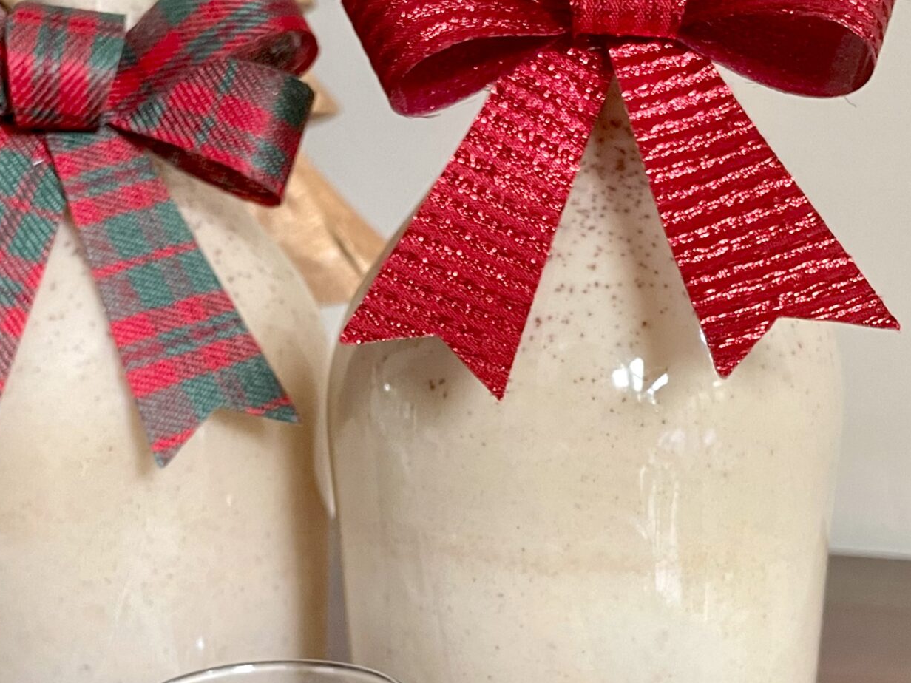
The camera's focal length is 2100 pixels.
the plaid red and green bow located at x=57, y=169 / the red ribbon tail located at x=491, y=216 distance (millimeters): 91
